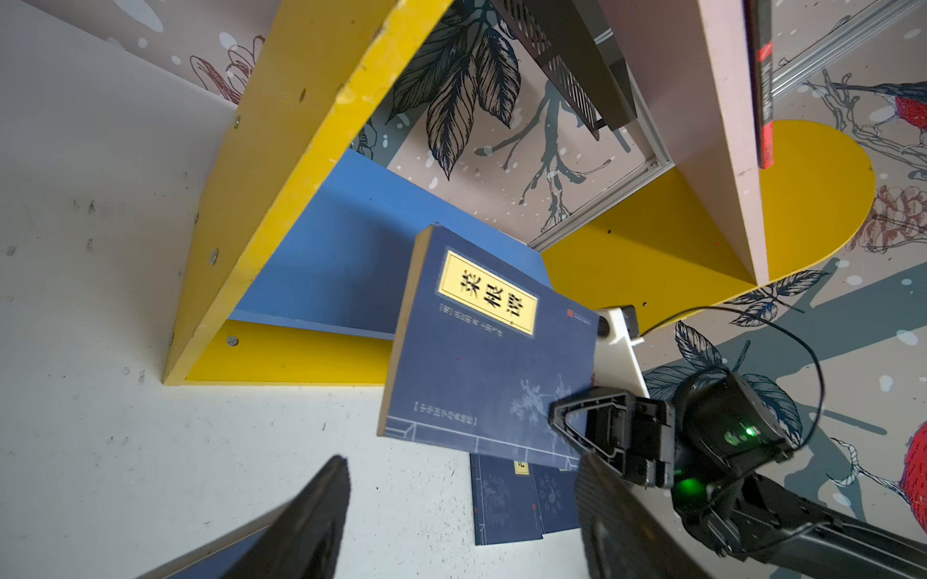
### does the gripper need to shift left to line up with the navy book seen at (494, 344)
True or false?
false

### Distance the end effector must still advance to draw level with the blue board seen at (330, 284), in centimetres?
17.0 cm

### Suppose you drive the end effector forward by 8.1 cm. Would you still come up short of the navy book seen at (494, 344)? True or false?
true

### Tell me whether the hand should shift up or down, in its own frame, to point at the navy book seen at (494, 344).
down

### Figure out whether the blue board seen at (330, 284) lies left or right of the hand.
left

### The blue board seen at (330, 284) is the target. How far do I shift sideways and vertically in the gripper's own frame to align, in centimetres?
left 10.2 cm, then down 2.9 cm

